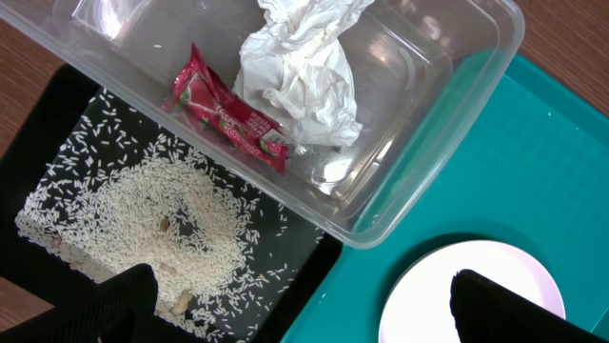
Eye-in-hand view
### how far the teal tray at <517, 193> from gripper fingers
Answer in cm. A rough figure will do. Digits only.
30

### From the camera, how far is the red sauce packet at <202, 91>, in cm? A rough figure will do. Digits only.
25

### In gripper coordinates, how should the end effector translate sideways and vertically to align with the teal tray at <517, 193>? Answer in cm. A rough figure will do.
right: 21, down: 8

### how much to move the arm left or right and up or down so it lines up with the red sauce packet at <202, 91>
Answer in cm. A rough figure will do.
left: 8, up: 2

